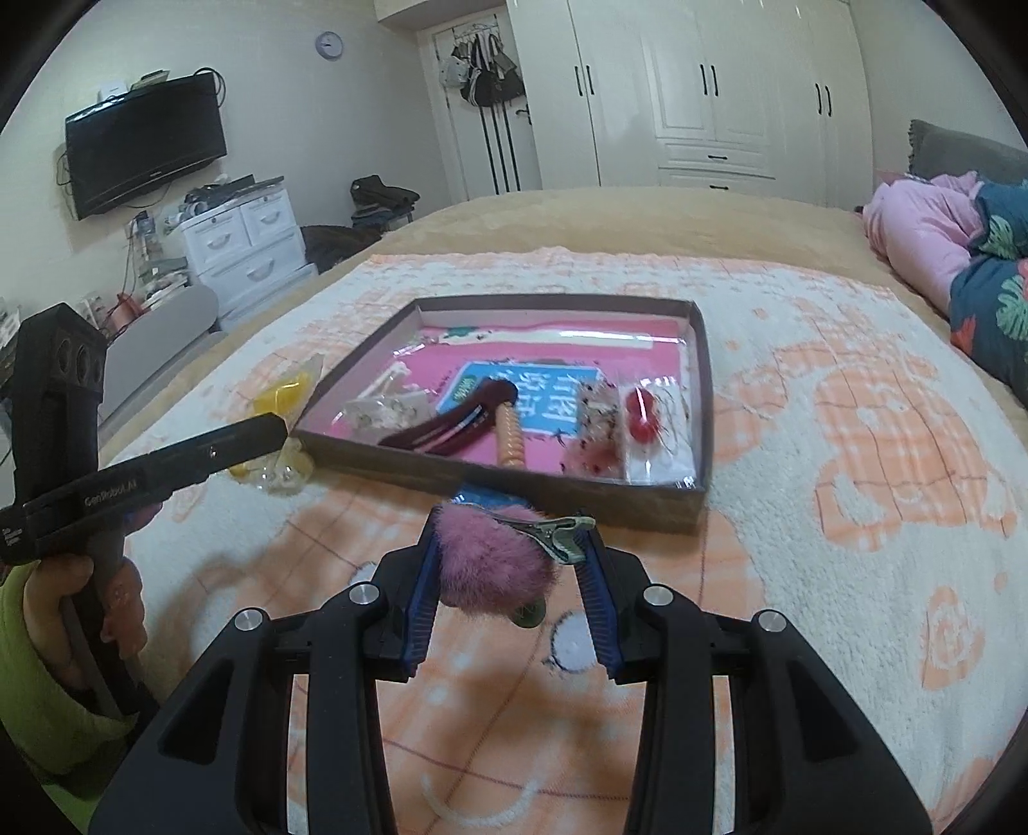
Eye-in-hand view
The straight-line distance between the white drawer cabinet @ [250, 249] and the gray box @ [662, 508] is 1700 mm.
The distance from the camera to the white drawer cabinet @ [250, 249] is 1223 mm.
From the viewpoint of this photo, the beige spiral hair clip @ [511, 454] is 242 mm away.
